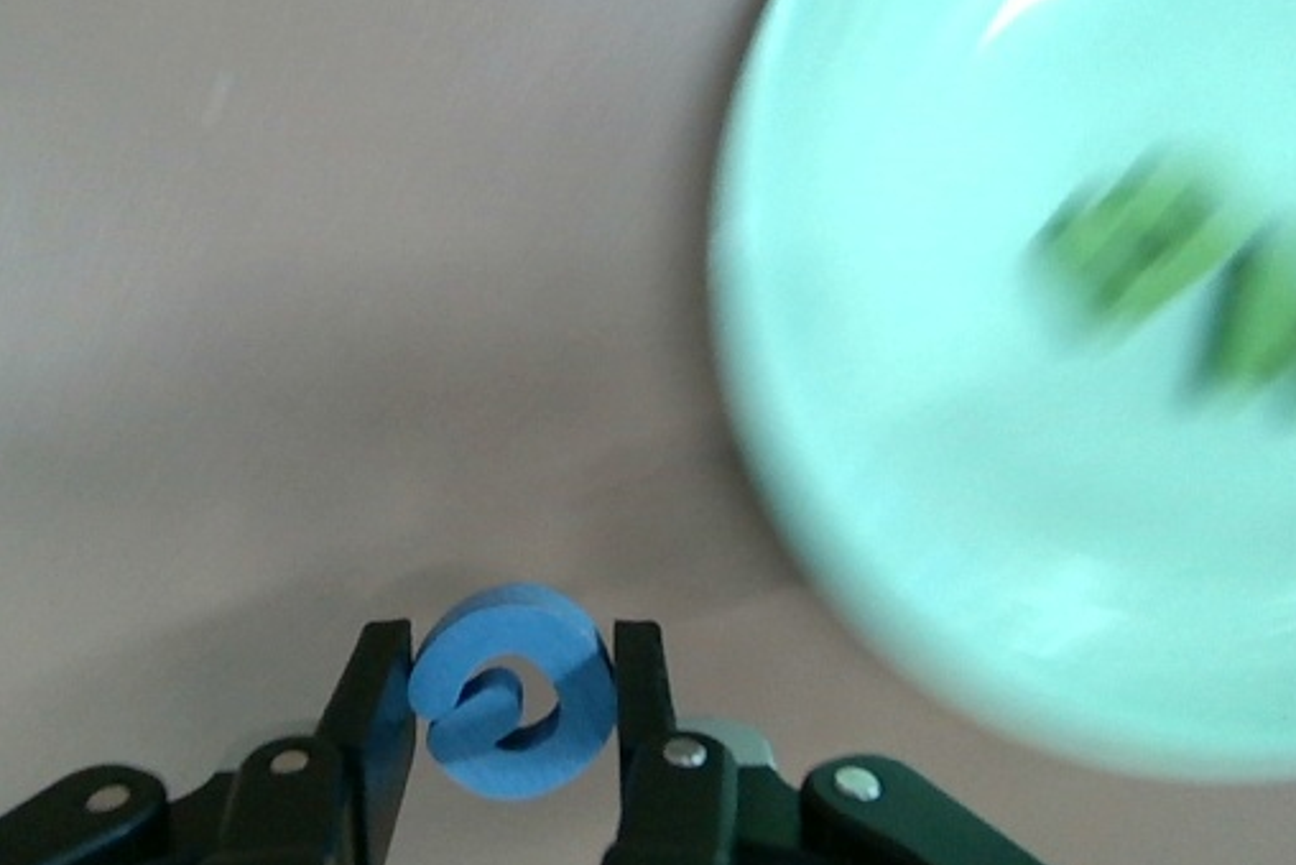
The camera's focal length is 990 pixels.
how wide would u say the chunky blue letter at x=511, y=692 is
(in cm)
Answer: ~2.9cm
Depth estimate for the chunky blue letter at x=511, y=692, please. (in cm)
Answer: ~14.9cm
